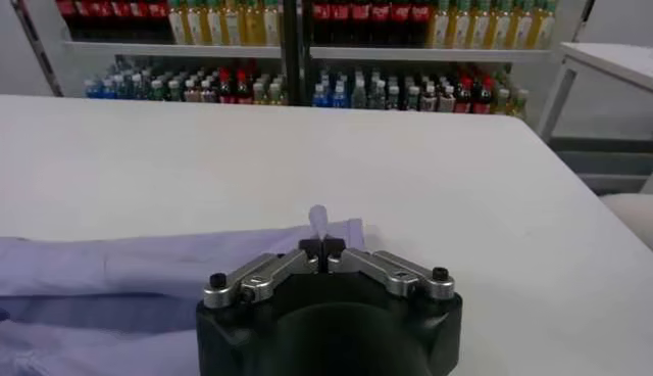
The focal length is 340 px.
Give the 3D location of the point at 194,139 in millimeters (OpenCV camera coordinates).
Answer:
(-200, -77, 496)

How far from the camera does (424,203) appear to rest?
1.231 feet

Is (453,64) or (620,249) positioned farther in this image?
(453,64)

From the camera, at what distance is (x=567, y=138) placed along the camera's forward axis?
2.12 m

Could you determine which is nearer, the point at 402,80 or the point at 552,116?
the point at 552,116

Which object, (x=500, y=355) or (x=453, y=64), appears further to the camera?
(x=453, y=64)

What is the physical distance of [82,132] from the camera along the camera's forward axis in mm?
511

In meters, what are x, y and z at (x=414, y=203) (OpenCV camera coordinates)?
(0.094, 0.013, 0.375)

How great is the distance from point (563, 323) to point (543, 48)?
4.375 ft

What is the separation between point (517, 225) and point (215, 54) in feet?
4.21

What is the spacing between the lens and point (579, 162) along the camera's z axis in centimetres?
207.0

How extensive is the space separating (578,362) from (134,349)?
0.975ft

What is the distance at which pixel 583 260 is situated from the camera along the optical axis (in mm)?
306

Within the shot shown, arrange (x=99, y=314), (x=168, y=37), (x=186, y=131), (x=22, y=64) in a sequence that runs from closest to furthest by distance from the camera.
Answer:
(x=99, y=314)
(x=186, y=131)
(x=168, y=37)
(x=22, y=64)

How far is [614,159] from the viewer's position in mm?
2103

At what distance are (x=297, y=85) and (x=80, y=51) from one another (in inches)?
35.26

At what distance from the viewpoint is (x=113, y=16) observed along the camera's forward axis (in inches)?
50.28

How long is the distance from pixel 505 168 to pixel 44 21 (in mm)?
1669

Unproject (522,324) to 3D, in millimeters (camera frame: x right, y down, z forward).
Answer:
(144, 99, 251)

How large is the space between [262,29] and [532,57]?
3.325 ft

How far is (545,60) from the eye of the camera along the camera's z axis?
125.5cm

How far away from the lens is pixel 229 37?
129.9cm

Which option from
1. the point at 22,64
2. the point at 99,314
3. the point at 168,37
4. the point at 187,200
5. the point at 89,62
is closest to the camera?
the point at 99,314
